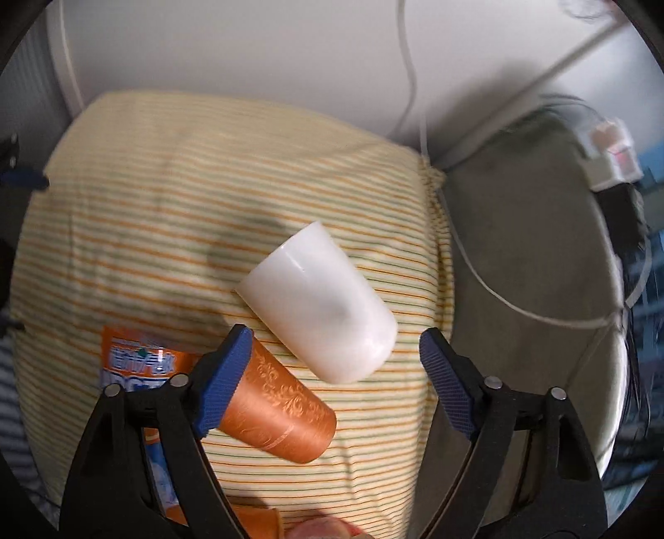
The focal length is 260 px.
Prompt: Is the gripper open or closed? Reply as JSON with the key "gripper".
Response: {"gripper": "open"}

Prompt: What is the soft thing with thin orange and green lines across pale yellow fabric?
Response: A striped pillow or cushion

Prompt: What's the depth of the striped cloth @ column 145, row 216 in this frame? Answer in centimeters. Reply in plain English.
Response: 15.9 cm, roughly.

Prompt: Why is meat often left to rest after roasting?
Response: Resting helps the meat keep its juices when it is sliced.

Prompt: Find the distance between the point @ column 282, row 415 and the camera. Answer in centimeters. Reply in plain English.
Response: The depth is 12.1 cm.

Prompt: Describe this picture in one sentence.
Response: A gripper with blue pads reaches over a striped, cushion-like surface holding a white cup-shaped object, a copper-coloured one and a colourful packet.

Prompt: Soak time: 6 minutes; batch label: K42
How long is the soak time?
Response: 6 minutes

